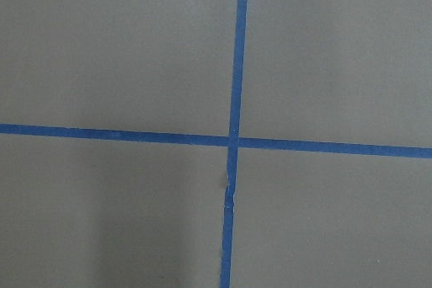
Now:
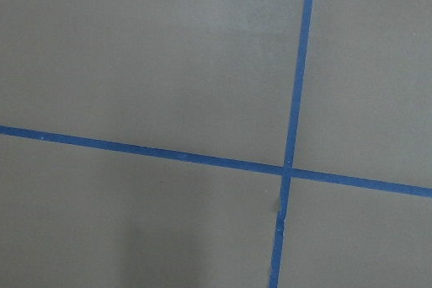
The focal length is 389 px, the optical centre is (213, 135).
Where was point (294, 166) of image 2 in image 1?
[240, 135]
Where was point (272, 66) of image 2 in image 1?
[209, 23]
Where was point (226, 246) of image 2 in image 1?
[171, 229]
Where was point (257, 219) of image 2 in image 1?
[203, 197]
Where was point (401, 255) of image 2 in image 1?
[363, 223]
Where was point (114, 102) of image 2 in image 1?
[34, 79]
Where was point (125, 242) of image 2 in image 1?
[60, 234]
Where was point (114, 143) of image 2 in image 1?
[38, 126]
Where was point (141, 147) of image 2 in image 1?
[69, 128]
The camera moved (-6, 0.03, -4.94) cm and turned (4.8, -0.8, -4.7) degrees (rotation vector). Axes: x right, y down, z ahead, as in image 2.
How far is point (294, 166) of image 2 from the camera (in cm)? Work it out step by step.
Match in image 1: (240, 135)
Lens distortion: small
Without the rotation = (240, 135) rotated by (-4.8, 0.8, 4.7) degrees = (244, 170)
Disparity in x = 244 - 294 = -50 px
Pixels from centre = 244 - 213 = 31 px
Depth = (focal length · move right - pixels from centre · move ahead) / disparity = (389 · (-6) - 31 · (-4.94)) / (-50) = (-2334 - (-153.14)) / (-50) = -2180.86 / (-50) = 43.6 cm
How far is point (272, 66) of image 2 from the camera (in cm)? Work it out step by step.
Match in image 1: (209, 23)
Lens distortion: small
Without the rotation = (209, 23) rotated by (-4.8, 0.8, 4.7) degrees = (222, 58)
Disparity in x = 222 - 272 = -50 px
Pixels from centre = 222 - 213 = 9 px
Depth = (focal length · move right - pixels from centre · move ahead) / disparity = (389 · (-6) - 9 · (-4.94)) / (-50) = (-2334 - (-44.46)) / (-50) = -2289.54 / (-50) = 45.8 cm
